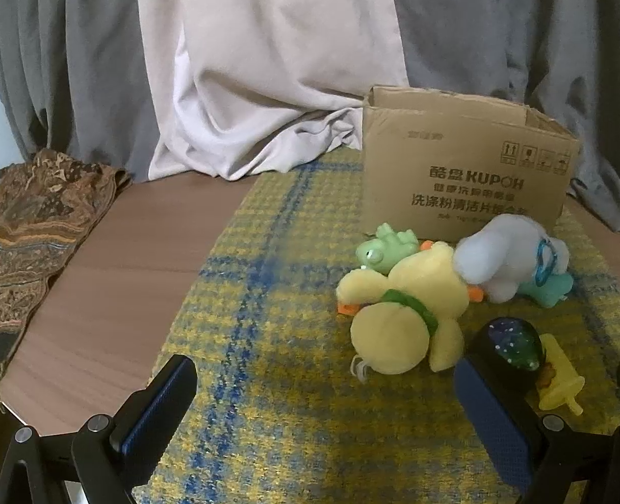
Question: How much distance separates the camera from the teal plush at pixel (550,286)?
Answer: approximately 244 mm

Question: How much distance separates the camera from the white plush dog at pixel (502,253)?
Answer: approximately 210 mm

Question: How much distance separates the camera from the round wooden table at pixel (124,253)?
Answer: approximately 408 mm

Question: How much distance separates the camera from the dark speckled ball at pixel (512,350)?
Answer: approximately 170 mm

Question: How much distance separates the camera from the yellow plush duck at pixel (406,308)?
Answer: approximately 216 mm

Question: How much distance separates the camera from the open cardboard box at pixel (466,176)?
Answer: approximately 283 mm

